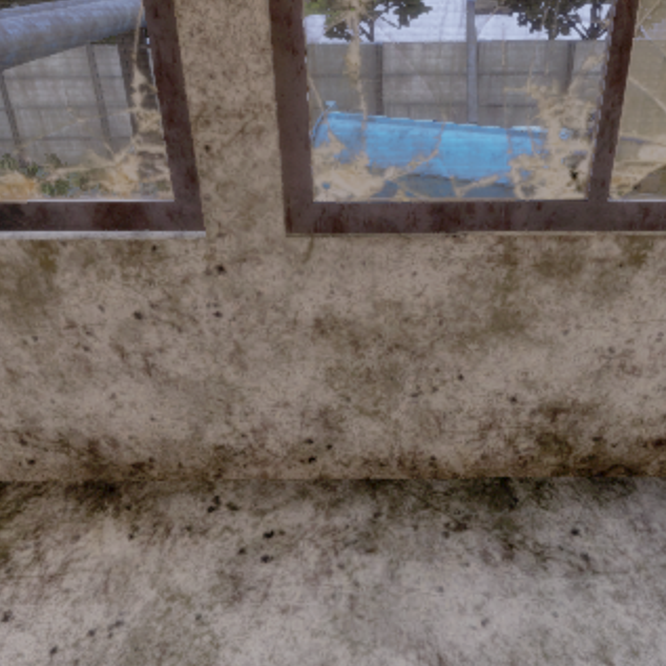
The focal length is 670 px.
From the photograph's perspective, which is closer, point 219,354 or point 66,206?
point 66,206

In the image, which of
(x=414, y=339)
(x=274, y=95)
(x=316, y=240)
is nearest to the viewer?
(x=274, y=95)

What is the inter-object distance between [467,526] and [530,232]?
84cm

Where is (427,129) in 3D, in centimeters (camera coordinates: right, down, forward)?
(212, -449, 1452)

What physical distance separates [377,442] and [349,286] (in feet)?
1.71

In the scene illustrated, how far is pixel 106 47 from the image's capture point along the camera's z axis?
20.5 m

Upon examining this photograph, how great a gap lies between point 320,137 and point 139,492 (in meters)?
14.0

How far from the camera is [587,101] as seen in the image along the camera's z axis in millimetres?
20232

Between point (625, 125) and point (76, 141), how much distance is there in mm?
17514

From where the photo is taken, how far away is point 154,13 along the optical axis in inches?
58.8

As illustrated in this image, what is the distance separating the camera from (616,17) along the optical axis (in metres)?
1.42

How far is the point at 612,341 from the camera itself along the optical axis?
1.80 metres

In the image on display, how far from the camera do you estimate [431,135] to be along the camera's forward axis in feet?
46.8

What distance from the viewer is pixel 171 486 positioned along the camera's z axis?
2.12 metres

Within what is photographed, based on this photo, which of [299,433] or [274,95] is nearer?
[274,95]

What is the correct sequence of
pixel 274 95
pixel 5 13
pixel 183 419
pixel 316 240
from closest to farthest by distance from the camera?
pixel 274 95 → pixel 316 240 → pixel 183 419 → pixel 5 13

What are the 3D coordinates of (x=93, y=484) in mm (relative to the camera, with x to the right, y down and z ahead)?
(-727, 462, 2146)

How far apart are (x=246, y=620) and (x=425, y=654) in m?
0.44

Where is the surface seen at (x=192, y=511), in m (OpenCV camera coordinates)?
(-0.40, 0.52, 2.02)

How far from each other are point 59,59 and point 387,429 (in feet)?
73.3

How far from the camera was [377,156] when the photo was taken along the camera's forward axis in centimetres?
1454

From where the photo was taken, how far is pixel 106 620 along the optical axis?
1.72m

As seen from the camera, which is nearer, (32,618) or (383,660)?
(383,660)
